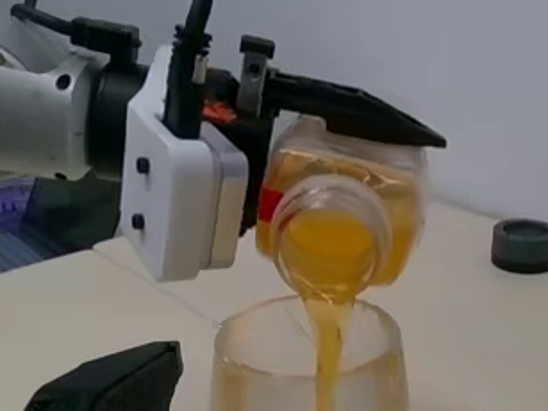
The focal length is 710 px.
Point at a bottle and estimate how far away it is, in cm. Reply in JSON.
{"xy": [341, 217], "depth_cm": 22.5}
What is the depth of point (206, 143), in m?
0.217
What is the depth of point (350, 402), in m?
0.200
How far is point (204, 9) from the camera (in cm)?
21.8
